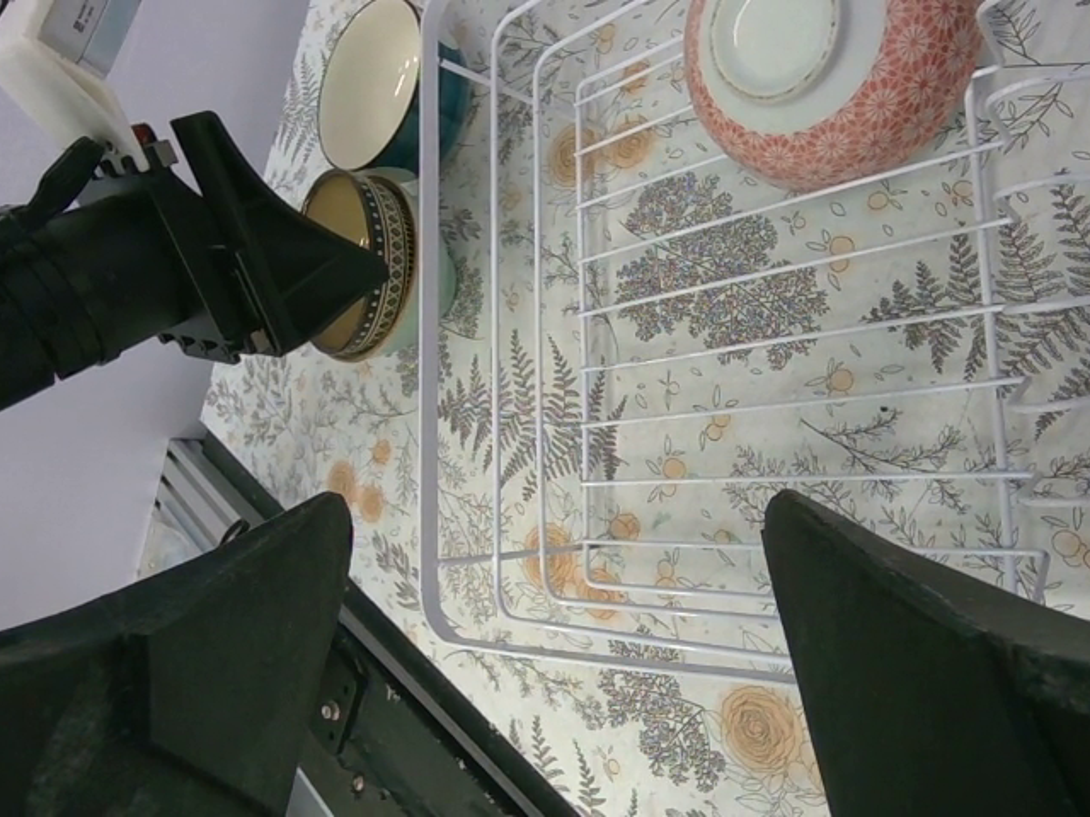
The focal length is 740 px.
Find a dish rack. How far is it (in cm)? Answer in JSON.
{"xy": [625, 625], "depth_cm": 39.1}
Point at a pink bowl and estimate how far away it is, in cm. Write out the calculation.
Location: (821, 109)
Opposite edges: (692, 96), (961, 96)
Span in the image = 961 − 692 = 269 px
Real span ≈ 9.9 cm
Depth = focal length × real span ÷ span in the image = 740 × 9.9 ÷ 269 = 27.2 cm
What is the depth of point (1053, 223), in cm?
27.7
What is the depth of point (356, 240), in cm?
42.0
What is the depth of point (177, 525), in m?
0.752
